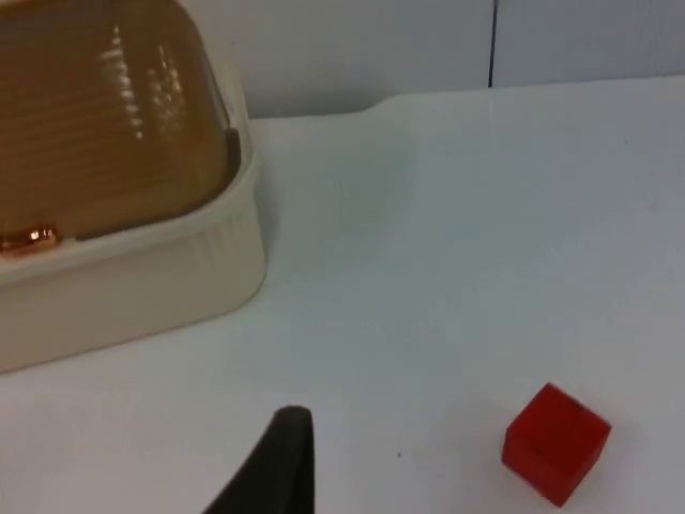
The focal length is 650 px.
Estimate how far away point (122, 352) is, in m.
0.581
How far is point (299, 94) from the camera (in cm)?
79.8
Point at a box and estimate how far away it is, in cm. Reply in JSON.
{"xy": [128, 290], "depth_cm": 52.7}
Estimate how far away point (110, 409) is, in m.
0.544
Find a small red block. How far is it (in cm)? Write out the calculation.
Position in the image: (556, 443)
Edge pixels: (524, 480), (581, 405)
Size in pixels = sqrt((581 - 524)^2 + (480 - 405)^2) = 94 px
Actual size: about 6.7 cm
Distance = focal length * actual size / size in pixels = 650 * 6.7 / 94 = 46.3 cm
